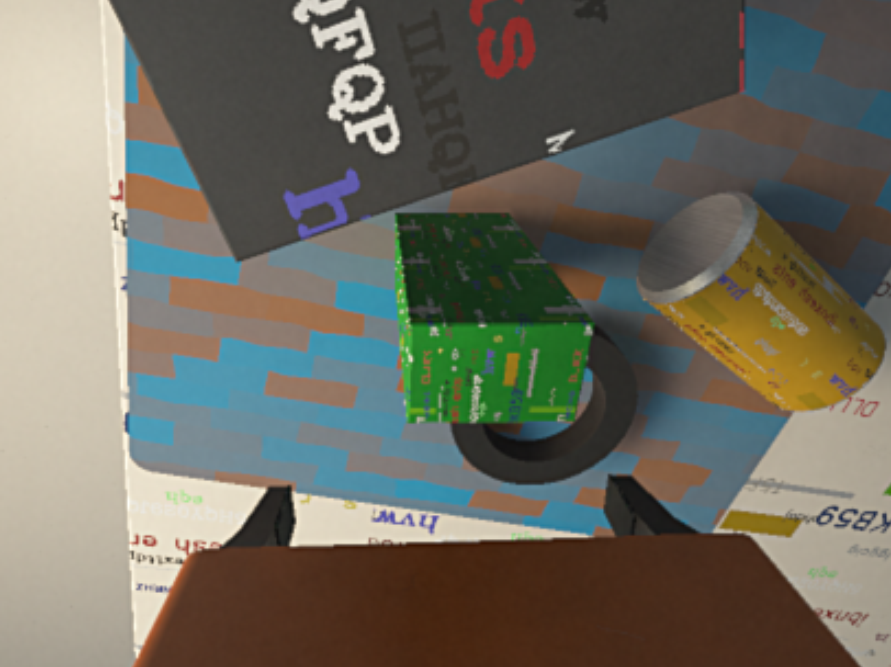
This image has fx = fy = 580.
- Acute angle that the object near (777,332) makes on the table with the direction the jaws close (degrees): 39°
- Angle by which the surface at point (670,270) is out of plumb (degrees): 0°
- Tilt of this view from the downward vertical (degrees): 26°
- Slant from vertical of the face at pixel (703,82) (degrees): 90°
